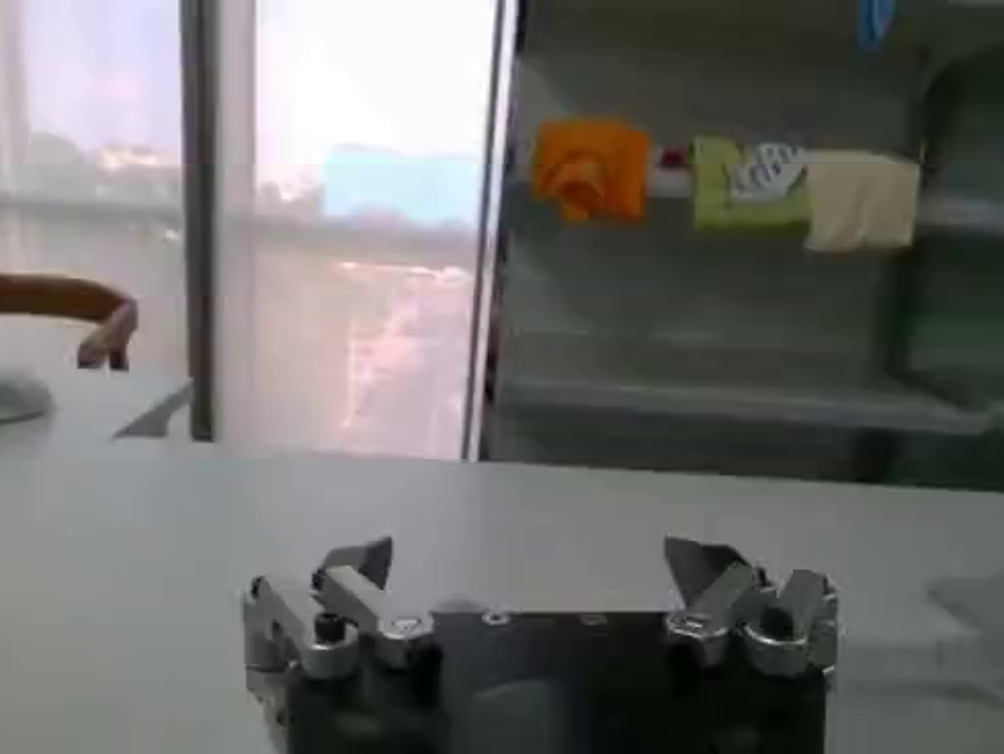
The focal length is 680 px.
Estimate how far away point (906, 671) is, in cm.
37.5
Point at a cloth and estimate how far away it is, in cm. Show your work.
Pixel: (593, 152)
Edge pixels: (533, 171), (644, 171)
Size in the image = 644 - 533 = 111 px
Physical size ≈ 17.3 cm
Depth = focal length · physical size / size in the image = 680 · 17.3 / 111 = 106.0 cm
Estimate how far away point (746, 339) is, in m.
1.529
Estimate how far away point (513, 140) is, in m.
0.952
